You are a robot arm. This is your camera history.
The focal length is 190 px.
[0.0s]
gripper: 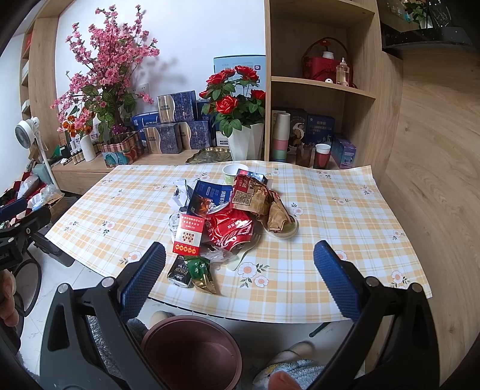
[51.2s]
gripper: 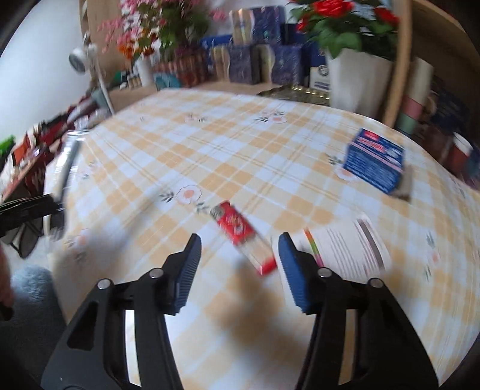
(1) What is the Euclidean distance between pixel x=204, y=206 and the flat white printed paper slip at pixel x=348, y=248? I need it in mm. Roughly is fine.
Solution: 153 millimeters
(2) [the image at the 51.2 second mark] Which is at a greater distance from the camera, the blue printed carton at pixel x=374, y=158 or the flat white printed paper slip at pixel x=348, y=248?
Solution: the blue printed carton
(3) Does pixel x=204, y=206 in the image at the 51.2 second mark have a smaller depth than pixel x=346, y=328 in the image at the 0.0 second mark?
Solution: yes
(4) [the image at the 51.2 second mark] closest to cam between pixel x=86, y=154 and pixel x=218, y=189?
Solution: pixel x=218, y=189
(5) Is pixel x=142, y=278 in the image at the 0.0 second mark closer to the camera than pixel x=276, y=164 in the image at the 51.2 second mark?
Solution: yes
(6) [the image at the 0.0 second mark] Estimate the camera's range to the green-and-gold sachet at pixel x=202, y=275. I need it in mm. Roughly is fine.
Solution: 323 millimeters
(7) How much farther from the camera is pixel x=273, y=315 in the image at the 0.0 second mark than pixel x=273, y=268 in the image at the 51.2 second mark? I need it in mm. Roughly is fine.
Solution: 122 millimeters
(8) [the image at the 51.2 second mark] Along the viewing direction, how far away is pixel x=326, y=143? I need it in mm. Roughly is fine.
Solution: 274 millimeters
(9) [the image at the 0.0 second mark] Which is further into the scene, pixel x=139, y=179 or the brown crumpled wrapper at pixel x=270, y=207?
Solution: pixel x=139, y=179
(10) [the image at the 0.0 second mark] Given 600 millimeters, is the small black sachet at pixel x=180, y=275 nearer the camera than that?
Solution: yes
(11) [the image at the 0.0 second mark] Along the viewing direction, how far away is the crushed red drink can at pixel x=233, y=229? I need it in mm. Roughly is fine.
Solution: 393 millimeters
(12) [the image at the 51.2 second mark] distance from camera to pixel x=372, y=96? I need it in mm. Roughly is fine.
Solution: 303 millimeters
